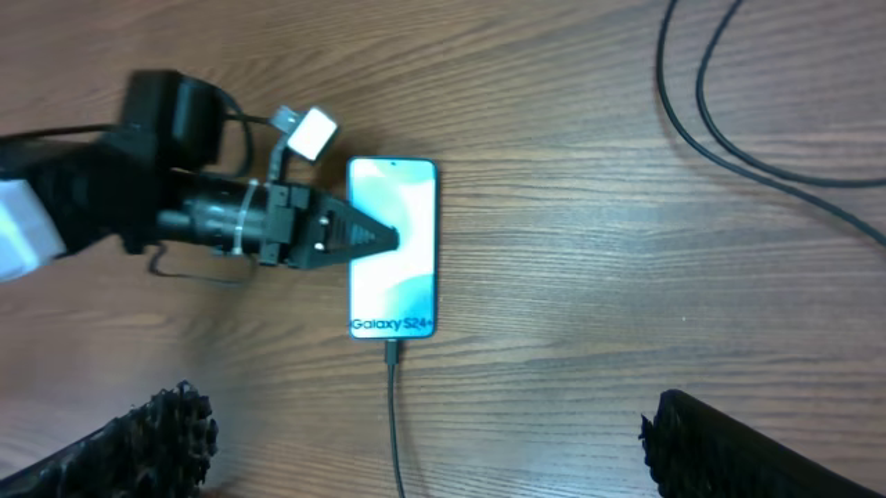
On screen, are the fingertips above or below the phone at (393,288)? below
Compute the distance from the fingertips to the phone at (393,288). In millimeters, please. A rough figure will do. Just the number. 308
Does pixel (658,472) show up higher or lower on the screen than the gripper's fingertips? lower
